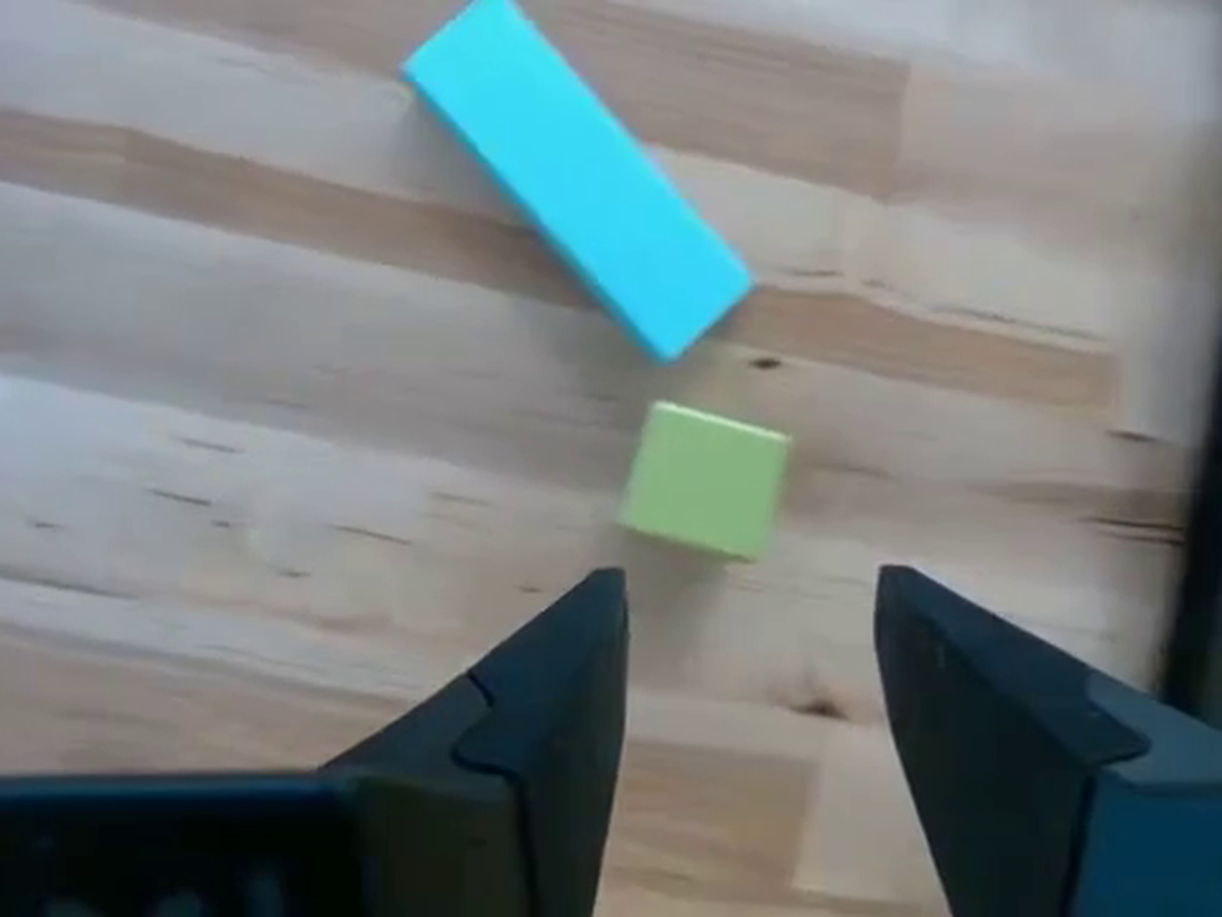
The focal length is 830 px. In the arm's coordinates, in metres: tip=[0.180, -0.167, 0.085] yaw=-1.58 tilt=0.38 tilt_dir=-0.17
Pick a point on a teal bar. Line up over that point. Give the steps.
Teal bar: pixel (574, 174)
Spot straight below the gripper: (709, 550)
Offset right in the image ≈ -0.031 m
Offset up in the image ≈ 0.087 m
Image right, in the arm's axes = (cos(yaw), sin(yaw)) = (cos(-1.58), sin(-1.58)) = (-0.009, -1.000)
Image up, in the arm's axes = (-sin(yaw), cos(yaw)) = (1.000, -0.009)
Move = offset right × image right + offset up × image up = -0.031 × (-0.009, -1.000) + 0.087 × (1.000, -0.009) = (0.087, 0.030) m
Goal = tip + move = (0.180, -0.167) + (0.087, 0.030) = (0.267, -0.137) m
Length of the move = √(0.087² + 0.030²) = 0.092 m
Lined up before moving (within 0.02 m)? 0.092 ≥ 0.02, so no
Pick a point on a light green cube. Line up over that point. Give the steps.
Light green cube: pixel (706, 480)
Spot straight below the gripper: (709, 550)
Offset right in the image ≈ -0.001 m
Offset up in the image ≈ 0.016 m
Image right, in the arm's axes = (cos(yaw), sin(yaw)) = (cos(-1.58), sin(-1.58)) = (-0.009, -1.000)
Image up, in the arm's axes = (-sin(yaw), cos(yaw)) = (1.000, -0.009)
Move = offset right × image right + offset up × image up = -0.001 × (-0.009, -1.000) + 0.016 × (1.000, -0.009) = (0.016, 0.001) m
Goal = tip + move = (0.180, -0.167) + (0.016, 0.001) = (0.196, -0.166) m
Length of the move = √(0.016² + 0.001²) = 0.016 m
Lined up before moving (within 0.02 m)? 0.016 < 0.02, so yes
